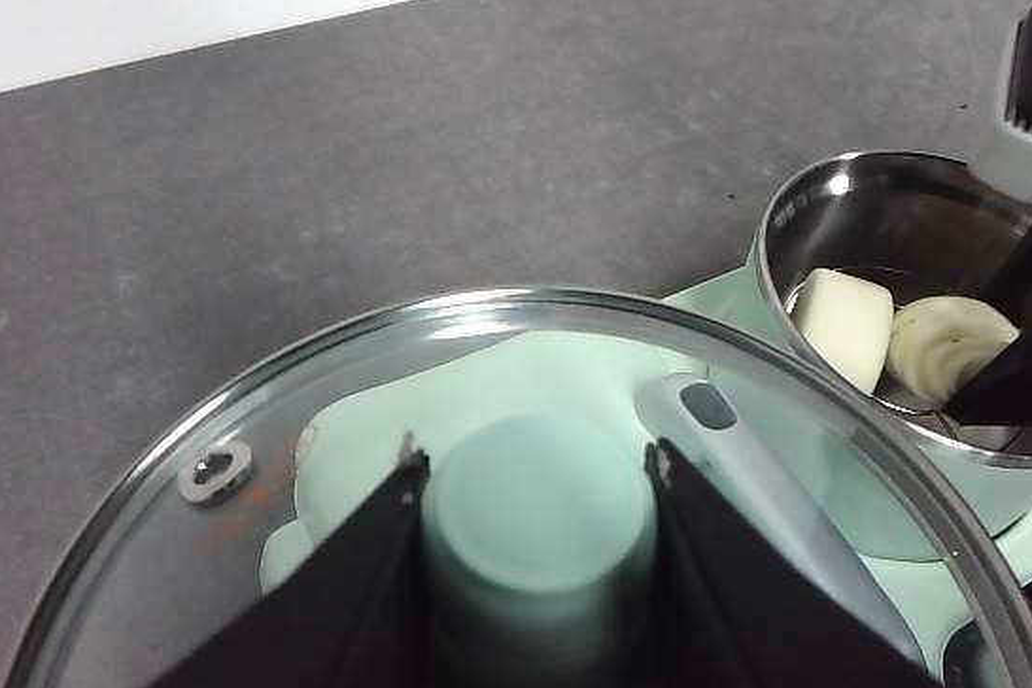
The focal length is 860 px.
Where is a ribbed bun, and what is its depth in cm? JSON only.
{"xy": [942, 344], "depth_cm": 35.6}
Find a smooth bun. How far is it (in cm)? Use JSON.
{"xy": [843, 326], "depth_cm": 35.2}
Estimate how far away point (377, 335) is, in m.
0.179
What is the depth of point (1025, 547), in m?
0.365
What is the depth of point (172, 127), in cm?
56.9
